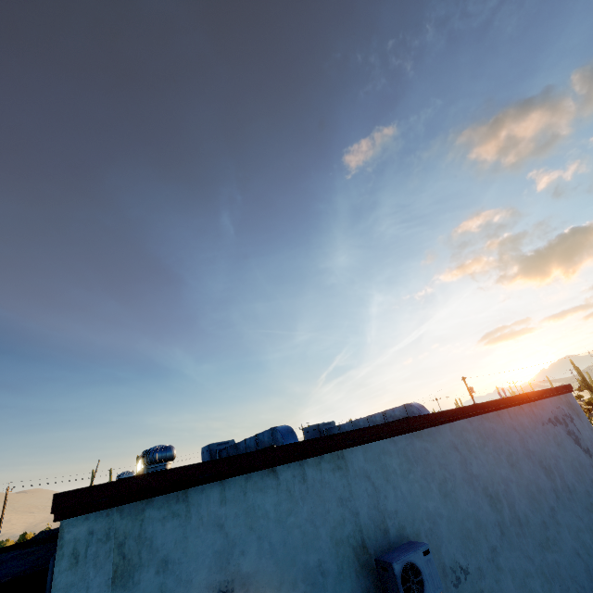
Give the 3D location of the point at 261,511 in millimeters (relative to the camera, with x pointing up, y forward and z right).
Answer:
(-2912, 4008, -470)

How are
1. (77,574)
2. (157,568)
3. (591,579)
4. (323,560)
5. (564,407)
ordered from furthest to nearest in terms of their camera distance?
(564,407) → (591,579) → (323,560) → (157,568) → (77,574)

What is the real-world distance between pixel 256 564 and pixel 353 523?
1.59 metres

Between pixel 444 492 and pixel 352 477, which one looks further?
pixel 444 492

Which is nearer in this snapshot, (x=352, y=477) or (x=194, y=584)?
(x=194, y=584)

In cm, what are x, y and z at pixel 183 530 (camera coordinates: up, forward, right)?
(-279, 354, -134)

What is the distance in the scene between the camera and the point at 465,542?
5219mm

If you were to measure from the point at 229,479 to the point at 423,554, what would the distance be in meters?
3.06

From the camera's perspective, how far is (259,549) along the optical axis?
3.79m

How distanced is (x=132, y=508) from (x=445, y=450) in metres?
5.63

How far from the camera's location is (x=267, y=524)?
156 inches

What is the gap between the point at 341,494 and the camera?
182 inches

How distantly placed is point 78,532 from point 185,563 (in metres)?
1.21

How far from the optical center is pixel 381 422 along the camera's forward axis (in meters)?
10.9

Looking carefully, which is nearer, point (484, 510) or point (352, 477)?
point (352, 477)

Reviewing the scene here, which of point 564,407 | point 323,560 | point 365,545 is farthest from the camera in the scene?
point 564,407

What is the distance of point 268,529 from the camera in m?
3.94

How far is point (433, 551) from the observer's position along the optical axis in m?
4.86

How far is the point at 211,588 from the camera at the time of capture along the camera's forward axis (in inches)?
134

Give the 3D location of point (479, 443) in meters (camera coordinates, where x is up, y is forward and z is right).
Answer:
(-3.29, 6.63, 4.09)

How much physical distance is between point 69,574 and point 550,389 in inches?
468

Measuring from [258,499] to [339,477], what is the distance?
1.39 meters

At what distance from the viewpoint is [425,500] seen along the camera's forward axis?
17.3 ft
